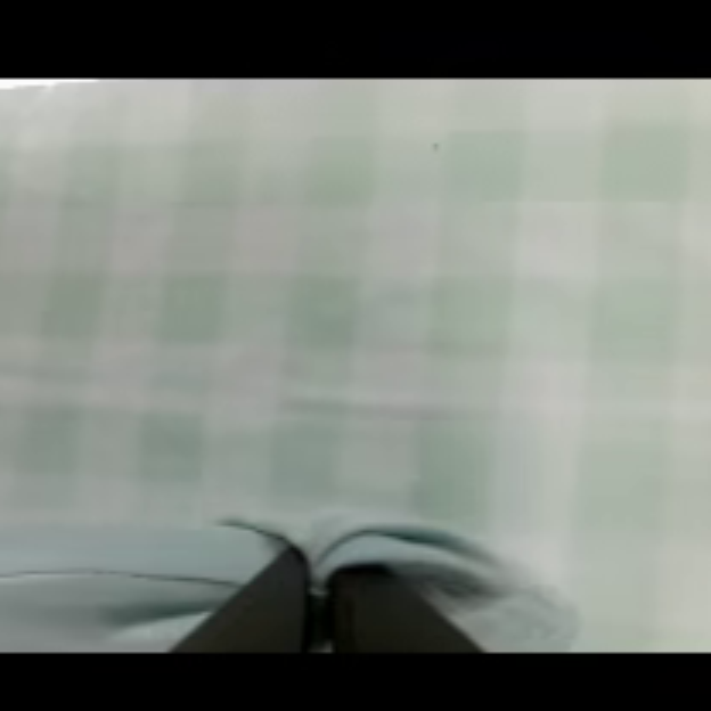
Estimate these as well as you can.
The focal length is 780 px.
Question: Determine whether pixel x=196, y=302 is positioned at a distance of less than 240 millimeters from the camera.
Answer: no

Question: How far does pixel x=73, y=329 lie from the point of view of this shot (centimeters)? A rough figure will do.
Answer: approximately 45 centimeters

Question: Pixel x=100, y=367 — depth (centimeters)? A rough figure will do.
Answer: approximately 44 centimeters

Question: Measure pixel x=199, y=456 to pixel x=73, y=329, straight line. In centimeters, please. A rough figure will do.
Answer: approximately 11 centimeters

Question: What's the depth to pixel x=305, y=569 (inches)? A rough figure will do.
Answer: approximately 7 inches

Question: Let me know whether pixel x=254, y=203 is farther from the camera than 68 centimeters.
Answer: no

